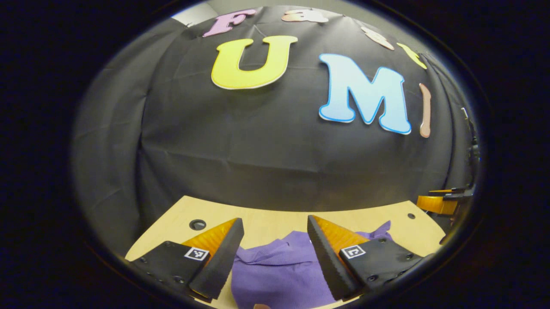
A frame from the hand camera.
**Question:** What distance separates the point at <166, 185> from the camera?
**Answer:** 0.579 meters

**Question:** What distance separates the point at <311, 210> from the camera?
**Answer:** 0.502 meters

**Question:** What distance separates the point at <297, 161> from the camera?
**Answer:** 0.461 meters

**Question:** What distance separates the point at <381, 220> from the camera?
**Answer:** 0.388 meters

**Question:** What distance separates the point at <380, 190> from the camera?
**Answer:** 0.456 meters

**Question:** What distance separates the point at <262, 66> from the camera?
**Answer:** 0.419 meters

